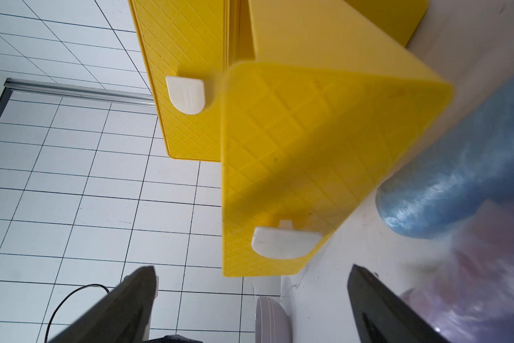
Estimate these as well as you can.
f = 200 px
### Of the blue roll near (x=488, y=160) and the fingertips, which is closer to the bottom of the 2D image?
The fingertips are nearer the bottom of the 2D image than the blue roll near (x=488, y=160).

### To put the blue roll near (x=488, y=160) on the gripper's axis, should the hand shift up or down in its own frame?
Move the gripper up.

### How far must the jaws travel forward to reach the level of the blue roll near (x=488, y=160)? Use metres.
Approximately 0.009 metres.

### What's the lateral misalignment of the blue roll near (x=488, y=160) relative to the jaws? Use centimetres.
Close to 9.2 centimetres right.

